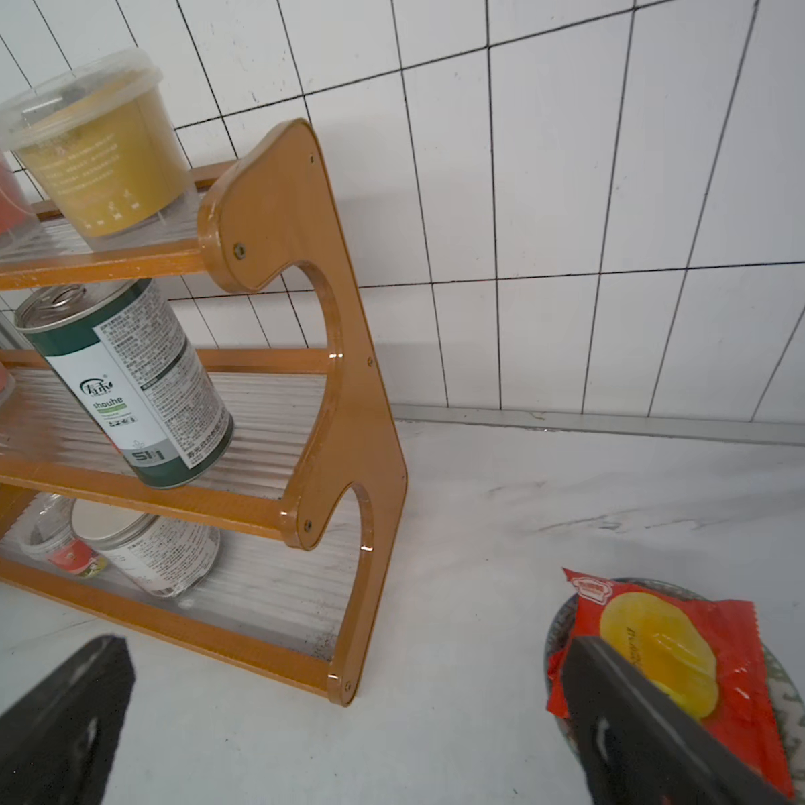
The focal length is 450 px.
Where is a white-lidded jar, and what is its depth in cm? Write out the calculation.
Location: (160, 549)
Edge pixels: (82, 540), (211, 566)
Size in the image = √((211 - 82)² + (566 - 540)²) = 132 px
Physical size ≈ 11.1 cm
Depth = focal length · physical size / size in the image = 450 · 11.1 / 132 = 37.8 cm
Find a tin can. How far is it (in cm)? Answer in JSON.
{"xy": [106, 333], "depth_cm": 23.3}
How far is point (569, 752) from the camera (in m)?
0.279
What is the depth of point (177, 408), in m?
0.268
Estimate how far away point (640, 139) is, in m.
0.293
